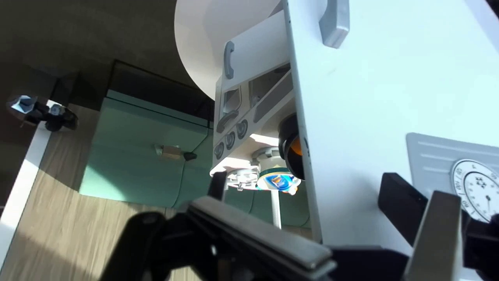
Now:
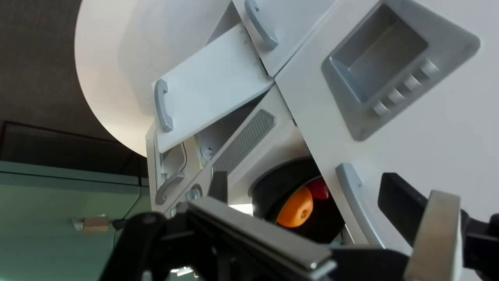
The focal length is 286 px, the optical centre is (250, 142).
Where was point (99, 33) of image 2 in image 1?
[193, 0]
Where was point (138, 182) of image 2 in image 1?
[207, 124]
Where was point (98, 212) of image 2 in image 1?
[174, 143]
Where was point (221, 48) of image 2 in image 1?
[276, 21]
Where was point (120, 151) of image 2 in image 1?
[196, 97]
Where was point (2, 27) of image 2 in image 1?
out of view
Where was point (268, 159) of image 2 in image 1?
[291, 105]
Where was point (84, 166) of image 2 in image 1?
[167, 105]
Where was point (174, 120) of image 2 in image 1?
[235, 71]
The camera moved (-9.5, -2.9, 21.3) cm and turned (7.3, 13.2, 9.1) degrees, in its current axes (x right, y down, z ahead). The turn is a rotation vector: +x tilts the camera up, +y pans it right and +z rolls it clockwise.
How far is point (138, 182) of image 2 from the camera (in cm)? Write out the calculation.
In image 1: (207, 124)
Lens distortion: small
Corrected for the turn = (207, 124) rotated by (-7.3, -13.2, -9.1) degrees = (136, 174)
Disparity in y = 174 - 182 = -8 px, too small to triangulate
Depth ≈ 195.8 cm
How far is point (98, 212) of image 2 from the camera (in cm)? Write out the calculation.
In image 1: (174, 143)
Lens distortion: small
Corrected for the turn = (174, 143) rotated by (-7.3, -13.2, -9.1) degrees = (101, 201)
Disparity in y = 201 - 212 = -11 px
Pixels from centre = 201 - 142 = 59 px
Depth = (focal length × move down - pixels from centre × move ahead) / disparity = (286 × (-2.9) - 59 × 21.3) / (-11) = (-829.4 - 1256.7) / (-11) = -2086.1 / (-11) = 189.6 cm
